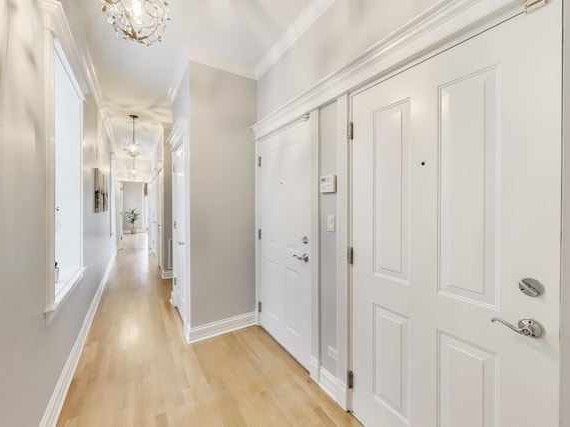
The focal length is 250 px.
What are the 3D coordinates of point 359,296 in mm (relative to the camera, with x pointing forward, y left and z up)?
(1577, -474, -525)

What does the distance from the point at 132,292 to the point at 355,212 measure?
4010 mm

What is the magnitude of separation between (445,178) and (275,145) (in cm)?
167

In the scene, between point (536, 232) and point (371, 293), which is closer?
point (536, 232)

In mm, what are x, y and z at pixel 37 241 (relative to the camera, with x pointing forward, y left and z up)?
(1471, 1379, -157)

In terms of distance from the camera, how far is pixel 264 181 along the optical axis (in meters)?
2.70

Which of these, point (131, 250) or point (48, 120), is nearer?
point (48, 120)

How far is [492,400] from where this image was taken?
0.96 metres

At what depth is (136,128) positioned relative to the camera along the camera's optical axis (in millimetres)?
5241

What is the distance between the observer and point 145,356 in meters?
2.33

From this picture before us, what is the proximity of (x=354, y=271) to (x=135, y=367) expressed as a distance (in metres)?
2.00

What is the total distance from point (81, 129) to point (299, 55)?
2.21 meters

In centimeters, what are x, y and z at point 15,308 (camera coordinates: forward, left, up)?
(118, 120, -43)

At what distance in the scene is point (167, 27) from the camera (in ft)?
7.18

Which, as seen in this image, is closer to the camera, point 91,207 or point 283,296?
point 283,296

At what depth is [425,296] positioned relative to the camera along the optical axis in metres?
1.20

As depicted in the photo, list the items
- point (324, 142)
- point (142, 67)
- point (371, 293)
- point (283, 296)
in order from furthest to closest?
point (142, 67), point (283, 296), point (324, 142), point (371, 293)

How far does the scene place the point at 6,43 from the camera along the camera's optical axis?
1.14 meters

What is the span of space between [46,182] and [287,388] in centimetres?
211

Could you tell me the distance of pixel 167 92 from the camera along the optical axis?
3505 millimetres

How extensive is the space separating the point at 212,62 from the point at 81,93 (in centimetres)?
130

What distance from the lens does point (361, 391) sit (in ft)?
5.09

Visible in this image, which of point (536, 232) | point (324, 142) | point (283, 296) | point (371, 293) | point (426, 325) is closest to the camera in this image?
point (536, 232)
